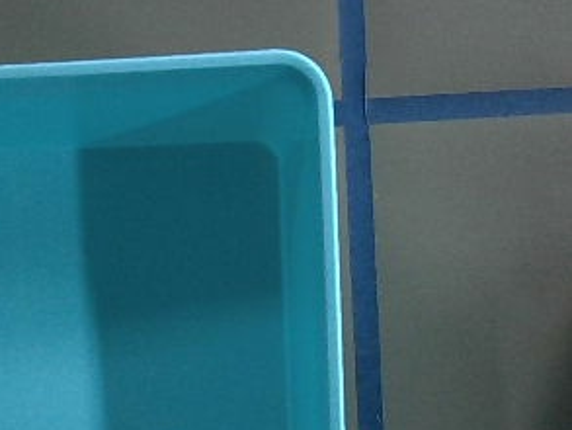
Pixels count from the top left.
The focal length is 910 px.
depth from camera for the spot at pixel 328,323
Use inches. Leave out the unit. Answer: 10.1
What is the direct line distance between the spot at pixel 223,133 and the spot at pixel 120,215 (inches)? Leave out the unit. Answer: 2.1
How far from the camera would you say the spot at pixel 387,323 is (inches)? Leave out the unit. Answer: 14.1
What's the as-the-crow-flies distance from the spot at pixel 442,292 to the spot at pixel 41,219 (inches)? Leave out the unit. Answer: 6.3
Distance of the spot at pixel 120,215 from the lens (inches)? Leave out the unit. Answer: 14.0
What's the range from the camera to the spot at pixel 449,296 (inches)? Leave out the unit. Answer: 14.2
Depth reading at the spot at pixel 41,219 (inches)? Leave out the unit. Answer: 13.9
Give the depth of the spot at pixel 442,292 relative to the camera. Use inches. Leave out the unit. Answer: 14.2
